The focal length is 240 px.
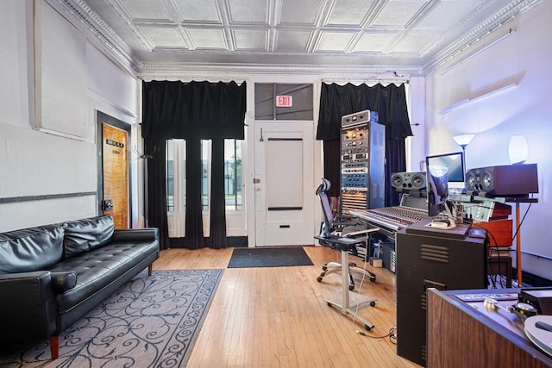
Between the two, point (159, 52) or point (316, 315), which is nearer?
point (316, 315)

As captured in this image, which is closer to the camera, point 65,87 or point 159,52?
point 65,87

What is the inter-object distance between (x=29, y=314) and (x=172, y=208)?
2.71 m

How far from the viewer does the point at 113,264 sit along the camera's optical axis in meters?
2.12

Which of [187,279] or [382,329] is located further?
[187,279]

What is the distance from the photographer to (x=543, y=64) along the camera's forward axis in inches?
93.2

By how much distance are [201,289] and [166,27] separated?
314cm

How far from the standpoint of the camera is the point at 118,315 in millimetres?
2059

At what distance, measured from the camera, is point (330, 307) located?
2.19 meters

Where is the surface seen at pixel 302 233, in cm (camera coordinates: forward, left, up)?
(419, -45, -84)

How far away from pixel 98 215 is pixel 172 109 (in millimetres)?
1953

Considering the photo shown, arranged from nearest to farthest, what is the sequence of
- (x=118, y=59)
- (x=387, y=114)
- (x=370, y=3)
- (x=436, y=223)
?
(x=436, y=223)
(x=370, y=3)
(x=118, y=59)
(x=387, y=114)

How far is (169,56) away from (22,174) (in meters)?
2.60

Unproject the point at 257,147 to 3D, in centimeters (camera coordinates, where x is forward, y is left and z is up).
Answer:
(412, 31, 61)

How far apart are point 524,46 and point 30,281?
15.2 ft

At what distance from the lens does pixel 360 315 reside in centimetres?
203

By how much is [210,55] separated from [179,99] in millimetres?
844

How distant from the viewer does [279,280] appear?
9.15ft

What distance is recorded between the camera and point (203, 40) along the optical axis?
3322 mm

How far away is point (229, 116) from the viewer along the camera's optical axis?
4.02 metres

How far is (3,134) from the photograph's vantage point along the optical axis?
1.87m

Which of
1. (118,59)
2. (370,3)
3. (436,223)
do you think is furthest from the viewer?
(118,59)

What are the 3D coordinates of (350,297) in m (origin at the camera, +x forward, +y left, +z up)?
(2.37, -0.72, -1.10)
